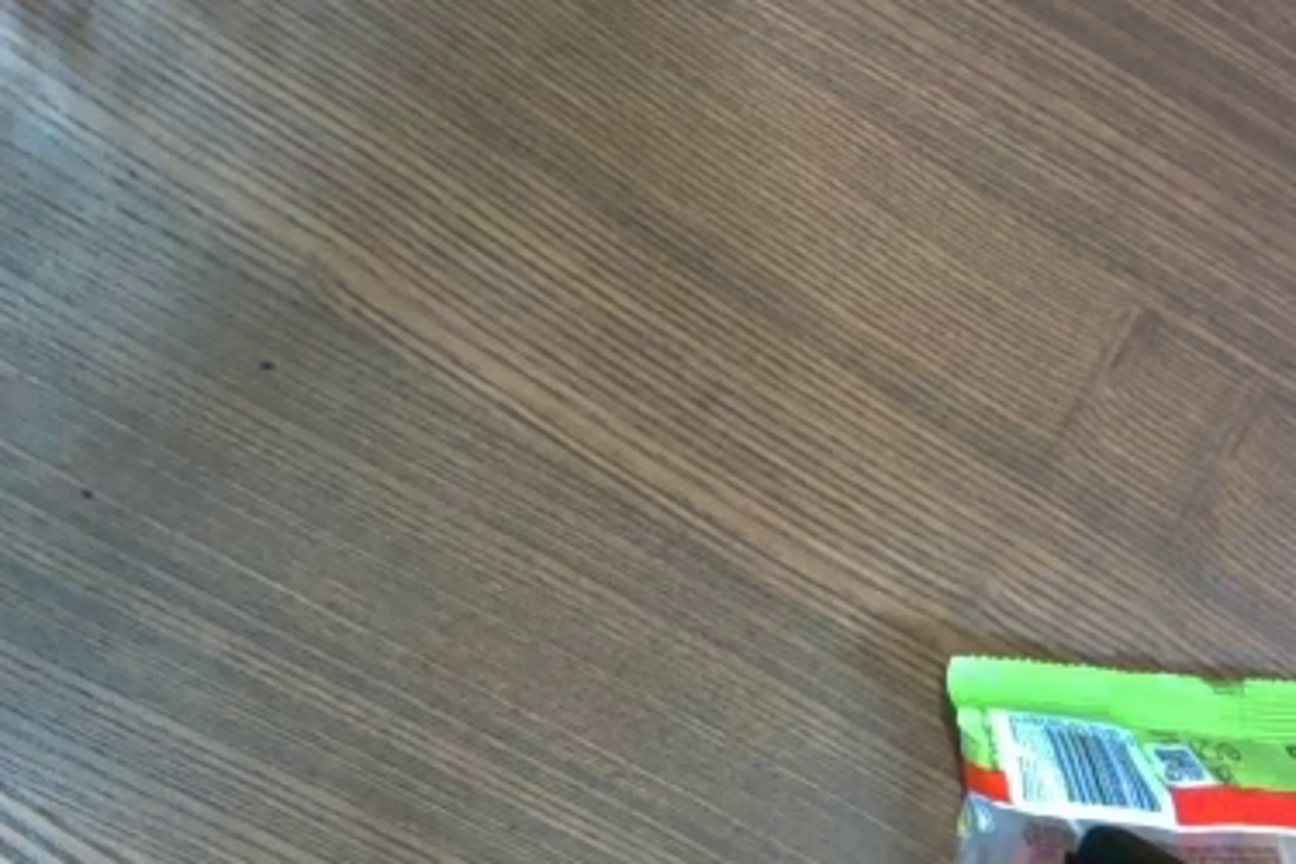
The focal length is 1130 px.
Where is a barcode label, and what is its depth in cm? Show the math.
Location: (1080, 772)
Edges: (1079, 818), (1090, 725)
Apparent span = sqrt((1090 - 1079)^2 + (818 - 725)^2) = 94 px
Real span: about 2.1 cm
Depth = focal length * real span / apparent span = 1130 * 2.1 / 94 = 25.2 cm
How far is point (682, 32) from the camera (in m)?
0.250
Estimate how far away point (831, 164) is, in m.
0.253
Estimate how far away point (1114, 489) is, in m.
0.258
